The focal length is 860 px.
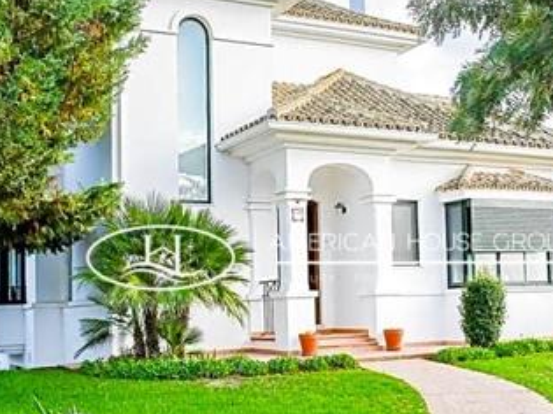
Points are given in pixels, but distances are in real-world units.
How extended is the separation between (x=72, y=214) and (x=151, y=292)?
204cm

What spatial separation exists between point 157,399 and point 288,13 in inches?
483

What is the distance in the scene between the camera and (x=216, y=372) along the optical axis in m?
14.9

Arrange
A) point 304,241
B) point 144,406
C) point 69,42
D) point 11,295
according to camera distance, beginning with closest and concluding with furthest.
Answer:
1. point 144,406
2. point 69,42
3. point 304,241
4. point 11,295

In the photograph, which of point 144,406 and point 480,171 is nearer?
point 144,406

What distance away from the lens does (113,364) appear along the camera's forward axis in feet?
50.5

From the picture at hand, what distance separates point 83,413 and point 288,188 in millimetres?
7005

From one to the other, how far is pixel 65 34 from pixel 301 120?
188 inches

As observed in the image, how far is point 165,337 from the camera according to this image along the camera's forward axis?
627 inches

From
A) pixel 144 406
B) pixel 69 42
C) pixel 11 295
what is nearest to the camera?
pixel 144 406

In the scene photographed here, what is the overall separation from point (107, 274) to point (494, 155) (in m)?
10.3

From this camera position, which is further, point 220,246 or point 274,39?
point 274,39

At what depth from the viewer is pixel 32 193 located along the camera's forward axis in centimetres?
1496

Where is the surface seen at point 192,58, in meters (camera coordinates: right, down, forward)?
(-1.81, -3.20, 18.90)

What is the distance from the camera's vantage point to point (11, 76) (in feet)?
46.8

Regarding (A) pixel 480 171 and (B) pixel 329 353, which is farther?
(A) pixel 480 171

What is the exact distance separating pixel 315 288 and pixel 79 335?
17.7 feet

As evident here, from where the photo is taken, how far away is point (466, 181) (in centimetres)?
1982

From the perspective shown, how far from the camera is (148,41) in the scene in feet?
55.4

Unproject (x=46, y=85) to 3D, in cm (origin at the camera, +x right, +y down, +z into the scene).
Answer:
(-377, -200, 1451)

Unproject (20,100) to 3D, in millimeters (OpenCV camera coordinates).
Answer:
(-4131, -1710, 14270)

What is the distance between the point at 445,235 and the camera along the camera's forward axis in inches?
798

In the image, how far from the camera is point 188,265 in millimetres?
15813
